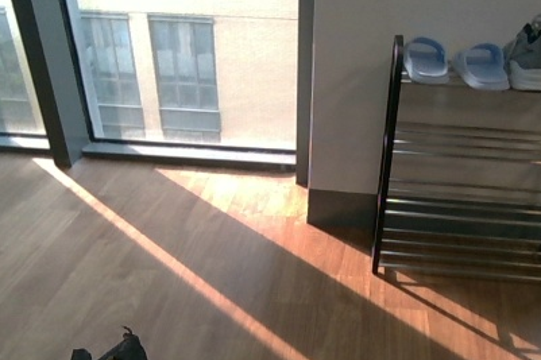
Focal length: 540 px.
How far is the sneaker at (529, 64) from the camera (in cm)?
107.2
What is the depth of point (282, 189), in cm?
168.7
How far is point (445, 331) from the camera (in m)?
1.130
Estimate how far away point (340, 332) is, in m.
1.129
